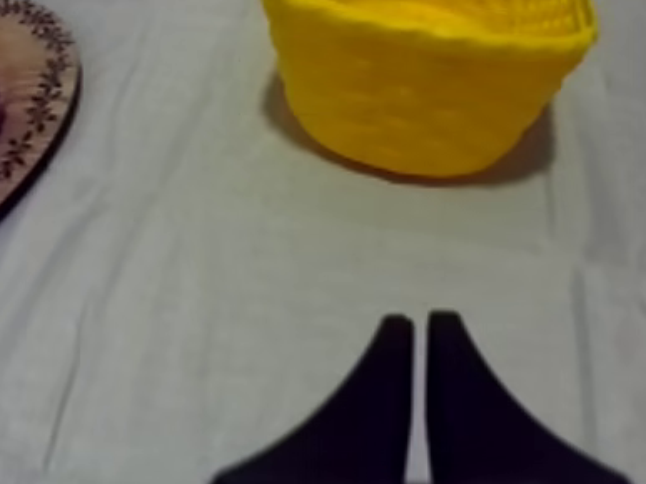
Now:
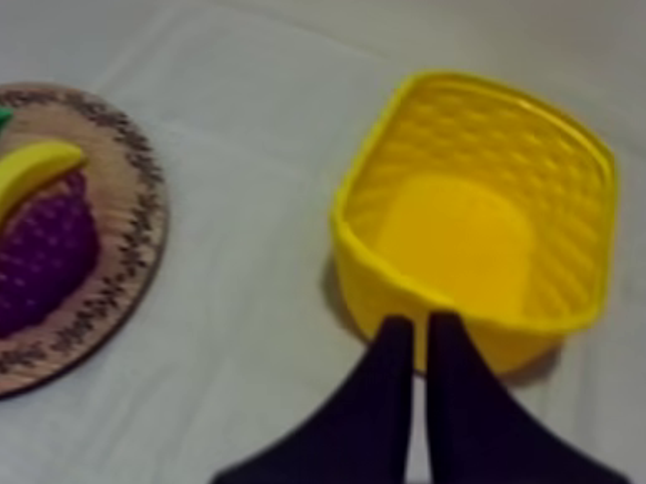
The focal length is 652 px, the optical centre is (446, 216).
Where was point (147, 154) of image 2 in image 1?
[55, 25]
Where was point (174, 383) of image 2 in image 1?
[96, 233]
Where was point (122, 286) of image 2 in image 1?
[29, 142]
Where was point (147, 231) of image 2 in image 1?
[57, 88]
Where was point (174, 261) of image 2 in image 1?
[91, 114]
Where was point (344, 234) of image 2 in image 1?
out of view
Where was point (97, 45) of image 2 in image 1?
out of view
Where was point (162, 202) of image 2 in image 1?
[73, 61]
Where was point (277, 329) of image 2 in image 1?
[216, 158]
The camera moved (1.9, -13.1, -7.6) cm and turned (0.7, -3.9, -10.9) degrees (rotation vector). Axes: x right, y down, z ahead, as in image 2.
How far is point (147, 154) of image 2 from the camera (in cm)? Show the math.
Same point in image 1: (55, 25)
Lens distortion: too large to triangulate
Depth by eye: about 48.9 cm
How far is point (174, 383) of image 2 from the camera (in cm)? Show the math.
Same point in image 1: (96, 233)
Lens distortion: too large to triangulate
Depth by eye: about 39.5 cm
